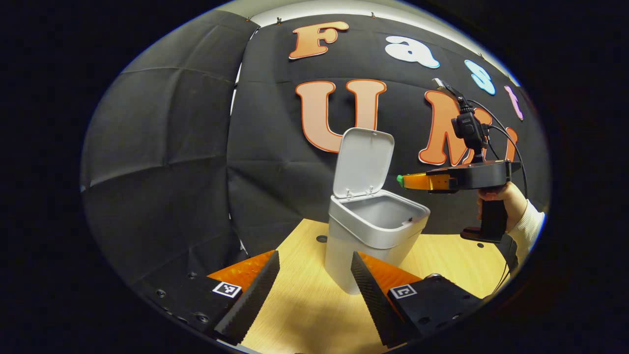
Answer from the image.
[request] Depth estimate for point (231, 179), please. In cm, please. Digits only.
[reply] 64.5
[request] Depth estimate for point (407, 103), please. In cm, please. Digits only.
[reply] 41.6
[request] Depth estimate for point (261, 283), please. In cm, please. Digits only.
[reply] 8.6
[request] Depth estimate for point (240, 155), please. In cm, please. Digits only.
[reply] 60.9
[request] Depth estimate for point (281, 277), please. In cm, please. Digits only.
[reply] 42.5
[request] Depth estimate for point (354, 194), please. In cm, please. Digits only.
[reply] 44.8
